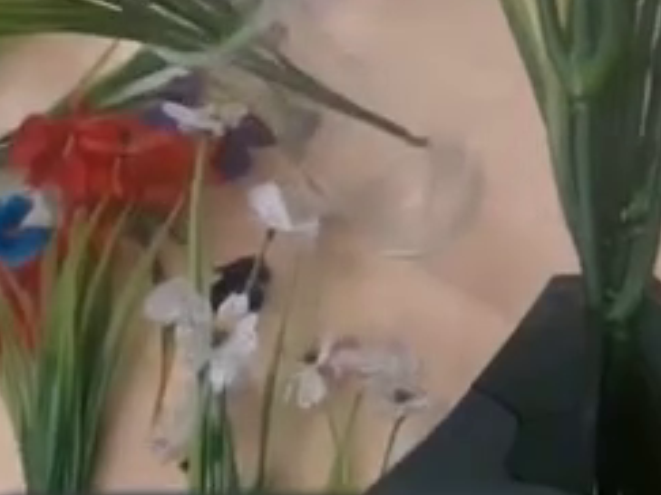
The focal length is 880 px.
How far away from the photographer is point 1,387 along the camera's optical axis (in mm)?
439

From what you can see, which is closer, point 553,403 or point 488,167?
point 553,403

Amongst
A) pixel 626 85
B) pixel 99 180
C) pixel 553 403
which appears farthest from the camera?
pixel 99 180

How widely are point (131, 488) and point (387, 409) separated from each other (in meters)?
0.127

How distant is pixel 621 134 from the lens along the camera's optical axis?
0.097 metres

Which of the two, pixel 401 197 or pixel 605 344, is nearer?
pixel 605 344

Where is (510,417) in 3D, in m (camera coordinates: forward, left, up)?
(0.070, -0.015, -0.014)

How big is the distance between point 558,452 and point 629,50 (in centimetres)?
5.0

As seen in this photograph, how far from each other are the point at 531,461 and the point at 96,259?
37.2 cm

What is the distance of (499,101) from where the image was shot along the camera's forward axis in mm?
375

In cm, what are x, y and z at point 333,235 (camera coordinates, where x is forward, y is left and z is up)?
(39.2, -0.3, 0.6)

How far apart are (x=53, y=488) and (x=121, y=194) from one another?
12.4 cm

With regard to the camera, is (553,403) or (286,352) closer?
(553,403)

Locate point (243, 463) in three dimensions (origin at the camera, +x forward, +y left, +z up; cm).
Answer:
(35.9, 3.1, -8.3)

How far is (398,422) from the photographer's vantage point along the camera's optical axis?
32.9 centimetres

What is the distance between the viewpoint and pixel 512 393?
0.245 ft

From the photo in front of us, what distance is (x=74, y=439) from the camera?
0.403 m

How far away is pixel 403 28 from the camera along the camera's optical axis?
16.46 inches

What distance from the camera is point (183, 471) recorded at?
15.13 inches

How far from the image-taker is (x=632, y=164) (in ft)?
0.319

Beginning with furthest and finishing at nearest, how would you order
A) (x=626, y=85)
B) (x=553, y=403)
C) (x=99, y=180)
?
(x=99, y=180), (x=626, y=85), (x=553, y=403)

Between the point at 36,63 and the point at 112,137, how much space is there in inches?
7.31

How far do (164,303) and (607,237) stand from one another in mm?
293
